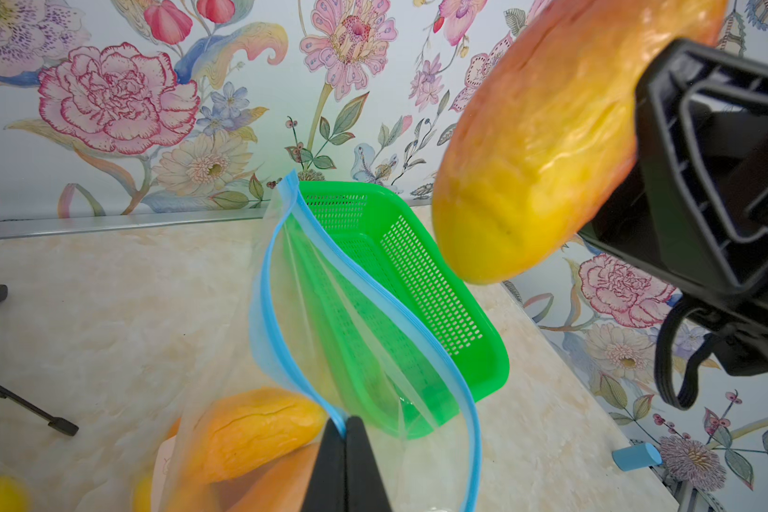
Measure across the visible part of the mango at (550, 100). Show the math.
True size: about 5.1 cm
Edge pixels: (496, 65), (635, 155)
Apparent size = sqrt((635 - 496)^2 + (155 - 65)^2) = 166 px
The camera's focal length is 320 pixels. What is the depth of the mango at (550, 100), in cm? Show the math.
Distance = focal length * true size / apparent size = 320 * 5.1 / 166 = 9.8 cm
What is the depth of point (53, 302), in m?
0.354
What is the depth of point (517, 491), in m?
0.443
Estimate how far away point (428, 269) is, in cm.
54.9
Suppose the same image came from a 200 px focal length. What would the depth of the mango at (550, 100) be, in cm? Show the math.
Distance = focal length * true size / apparent size = 200 * 5.1 / 166 = 6.1 cm
